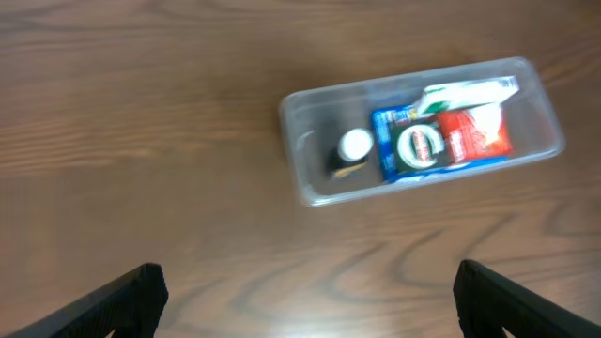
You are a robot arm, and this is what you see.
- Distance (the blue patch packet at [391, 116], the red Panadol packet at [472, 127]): 10.3 centimetres.
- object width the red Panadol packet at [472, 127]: 8.3 centimetres.
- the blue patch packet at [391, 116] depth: 42.5 centimetres.
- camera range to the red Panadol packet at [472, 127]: 38.9 centimetres.
